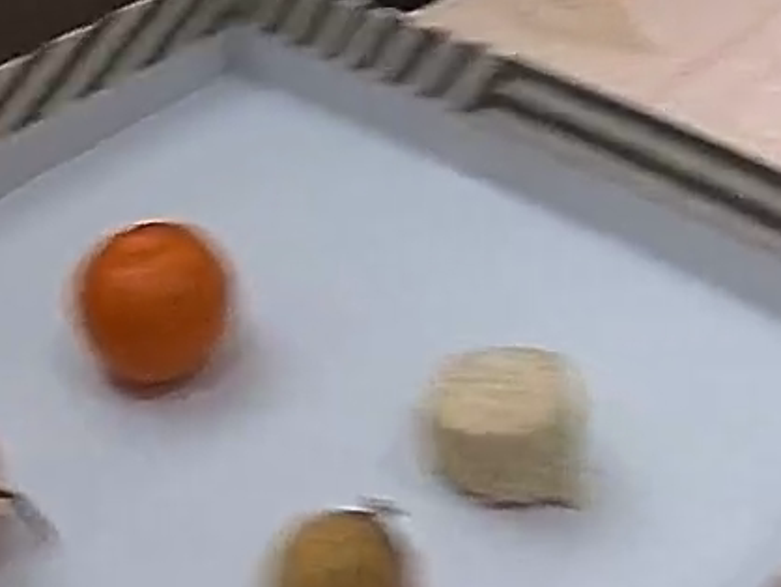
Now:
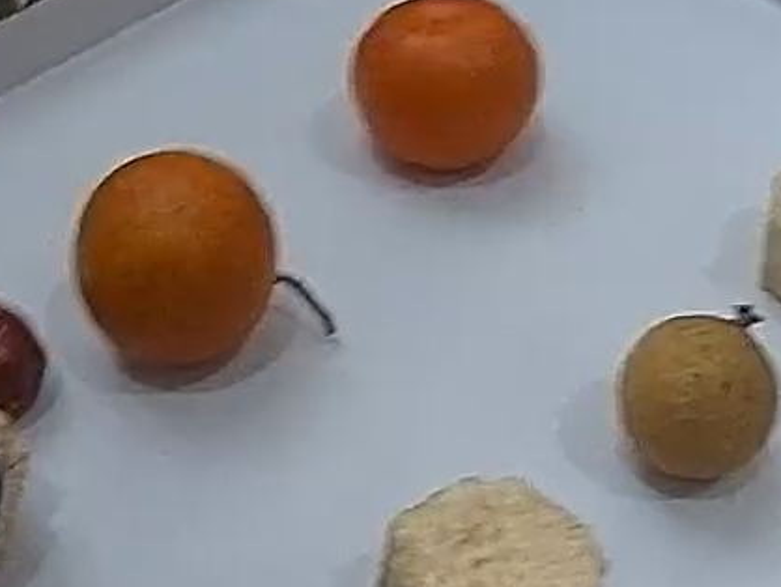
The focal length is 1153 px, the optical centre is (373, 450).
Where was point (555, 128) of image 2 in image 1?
[263, 333]
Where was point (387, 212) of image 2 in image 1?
[109, 423]
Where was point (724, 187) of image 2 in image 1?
[409, 377]
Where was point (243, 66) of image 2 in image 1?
out of view
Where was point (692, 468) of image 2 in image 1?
out of view
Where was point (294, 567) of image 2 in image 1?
out of view
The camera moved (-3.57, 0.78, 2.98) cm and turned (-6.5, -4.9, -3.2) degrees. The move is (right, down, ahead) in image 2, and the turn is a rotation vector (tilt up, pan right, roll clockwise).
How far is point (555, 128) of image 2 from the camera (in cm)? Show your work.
Match in image 1: (263, 333)
Lens distortion: too large to triangulate
Depth ≈ 21.5 cm
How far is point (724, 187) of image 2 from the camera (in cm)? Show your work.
Match in image 1: (409, 377)
Lens distortion: too large to triangulate
Depth ≈ 20.3 cm
